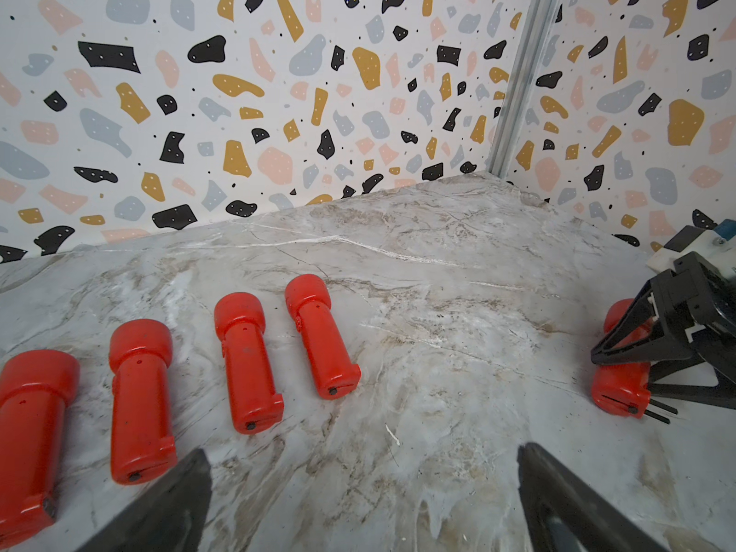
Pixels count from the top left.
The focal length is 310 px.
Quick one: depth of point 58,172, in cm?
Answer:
Depth: 39 centimeters.
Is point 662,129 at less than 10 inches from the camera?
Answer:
No
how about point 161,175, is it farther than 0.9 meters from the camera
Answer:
No
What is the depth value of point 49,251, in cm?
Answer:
Approximately 43 centimeters.
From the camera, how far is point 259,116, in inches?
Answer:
I'd say 19 inches.
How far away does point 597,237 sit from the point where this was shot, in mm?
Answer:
I'd estimate 502 millimeters.
